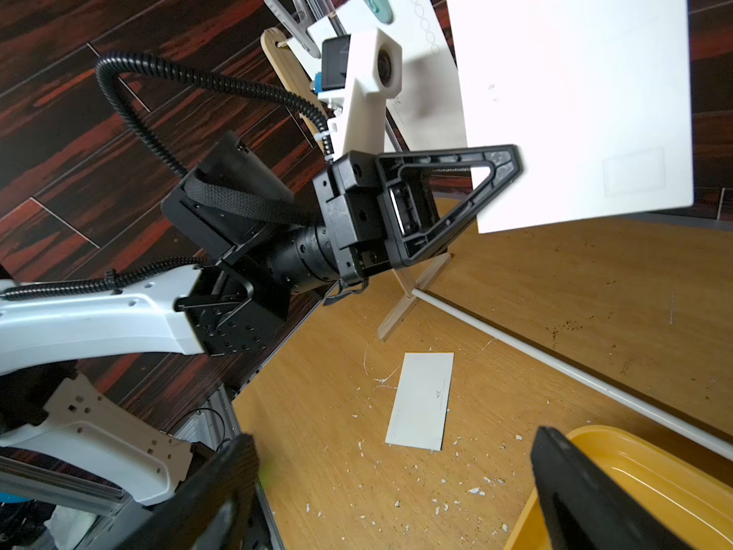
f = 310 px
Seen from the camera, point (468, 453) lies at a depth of 0.399 metres.
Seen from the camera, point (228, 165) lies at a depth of 0.213 metres.
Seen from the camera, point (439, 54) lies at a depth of 0.224 metres.
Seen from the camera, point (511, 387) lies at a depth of 0.421 metres.
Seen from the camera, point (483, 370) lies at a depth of 0.459 metres.
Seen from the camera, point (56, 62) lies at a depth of 0.539 metres.
